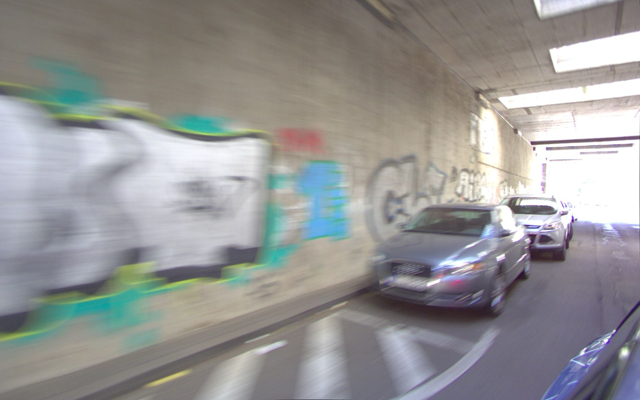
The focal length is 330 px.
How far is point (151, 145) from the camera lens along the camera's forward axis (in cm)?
315

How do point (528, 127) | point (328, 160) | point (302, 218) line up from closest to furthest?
1. point (302, 218)
2. point (328, 160)
3. point (528, 127)

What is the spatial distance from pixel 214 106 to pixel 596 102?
588 inches

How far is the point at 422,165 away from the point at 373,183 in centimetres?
231

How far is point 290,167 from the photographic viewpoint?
15.0ft

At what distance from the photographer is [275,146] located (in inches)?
172

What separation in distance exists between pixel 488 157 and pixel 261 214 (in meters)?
11.5

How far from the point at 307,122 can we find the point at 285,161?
2.46 feet

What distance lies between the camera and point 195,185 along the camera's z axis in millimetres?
3470

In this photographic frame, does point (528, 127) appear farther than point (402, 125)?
Yes

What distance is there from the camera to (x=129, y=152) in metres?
3.00

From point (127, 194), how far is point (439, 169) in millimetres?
7754

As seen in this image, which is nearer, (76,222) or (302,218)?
(76,222)

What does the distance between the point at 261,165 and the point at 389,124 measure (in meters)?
3.52

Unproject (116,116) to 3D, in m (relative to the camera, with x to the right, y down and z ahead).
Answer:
(-1.73, -0.66, 2.88)

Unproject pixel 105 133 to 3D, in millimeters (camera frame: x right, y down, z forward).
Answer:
(-1820, -519, 2860)

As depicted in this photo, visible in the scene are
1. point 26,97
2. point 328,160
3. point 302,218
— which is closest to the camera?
point 26,97

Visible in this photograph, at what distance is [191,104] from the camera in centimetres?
344

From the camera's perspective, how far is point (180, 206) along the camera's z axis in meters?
3.35

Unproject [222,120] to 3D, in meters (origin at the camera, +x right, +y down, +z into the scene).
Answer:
(-1.05, -0.82, 3.72)

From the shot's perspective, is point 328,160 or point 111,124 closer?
point 111,124

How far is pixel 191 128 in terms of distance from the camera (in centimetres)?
344

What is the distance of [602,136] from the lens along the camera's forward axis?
67.3 ft
